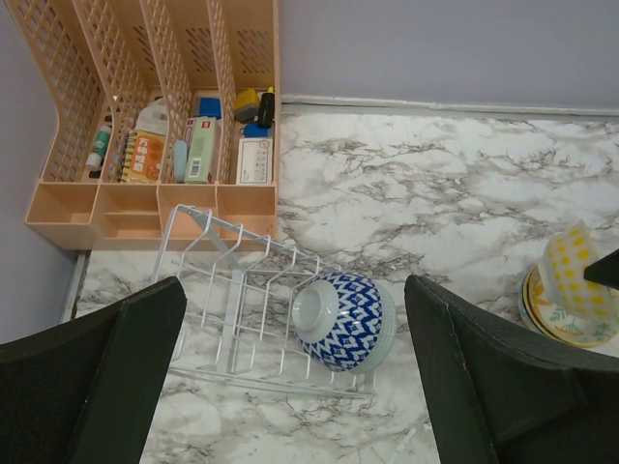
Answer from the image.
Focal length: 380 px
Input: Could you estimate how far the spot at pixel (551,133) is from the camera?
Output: 71.3 centimeters.
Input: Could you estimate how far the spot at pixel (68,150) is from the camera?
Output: 57.1 centimeters.
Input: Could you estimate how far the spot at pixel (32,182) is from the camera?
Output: 50.0 centimeters.
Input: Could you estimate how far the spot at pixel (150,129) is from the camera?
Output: 62.6 centimeters.
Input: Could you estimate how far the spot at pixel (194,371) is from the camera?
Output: 50.8 centimeters.
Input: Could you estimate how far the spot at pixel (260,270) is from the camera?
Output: 56.5 centimeters.
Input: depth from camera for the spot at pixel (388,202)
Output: 63.1 centimeters.
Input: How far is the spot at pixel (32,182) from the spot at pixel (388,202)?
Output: 51.6 centimeters.
